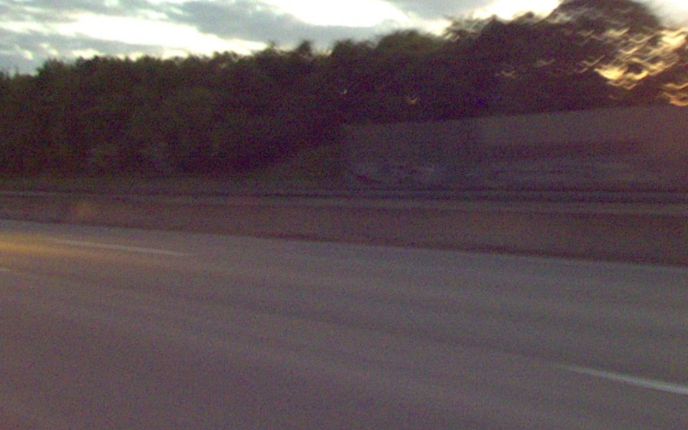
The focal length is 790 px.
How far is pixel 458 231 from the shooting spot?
1689 centimetres

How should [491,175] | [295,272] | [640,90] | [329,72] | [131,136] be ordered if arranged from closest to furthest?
[295,272] → [491,175] → [640,90] → [329,72] → [131,136]

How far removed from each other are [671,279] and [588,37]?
138ft

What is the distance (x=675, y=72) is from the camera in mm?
44555

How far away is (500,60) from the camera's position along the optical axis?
52.9 metres

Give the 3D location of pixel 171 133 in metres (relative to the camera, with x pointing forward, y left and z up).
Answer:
(75.18, 16.01, 7.44)

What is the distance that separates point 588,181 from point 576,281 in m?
28.4

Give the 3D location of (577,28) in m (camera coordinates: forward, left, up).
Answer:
(50.22, -15.41, 11.94)

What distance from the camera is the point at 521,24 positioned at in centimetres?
5482

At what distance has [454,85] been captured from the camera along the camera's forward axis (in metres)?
56.2

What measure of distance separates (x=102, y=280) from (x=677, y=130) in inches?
1171

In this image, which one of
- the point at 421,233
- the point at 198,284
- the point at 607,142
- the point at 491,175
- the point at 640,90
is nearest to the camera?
the point at 198,284

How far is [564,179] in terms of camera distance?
131 ft

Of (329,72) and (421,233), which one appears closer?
(421,233)

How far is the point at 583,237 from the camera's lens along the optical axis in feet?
48.1

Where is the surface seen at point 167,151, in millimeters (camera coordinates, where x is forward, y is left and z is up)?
(76266, 16560, 5921)

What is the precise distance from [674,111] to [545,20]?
13.6m

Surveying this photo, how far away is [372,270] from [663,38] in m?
42.0

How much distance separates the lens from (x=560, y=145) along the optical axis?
39.8m

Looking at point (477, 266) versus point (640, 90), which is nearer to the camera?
point (477, 266)

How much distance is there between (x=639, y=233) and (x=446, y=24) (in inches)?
1804

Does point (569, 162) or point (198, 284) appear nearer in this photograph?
point (198, 284)

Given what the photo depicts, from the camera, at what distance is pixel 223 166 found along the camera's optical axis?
66.6 metres
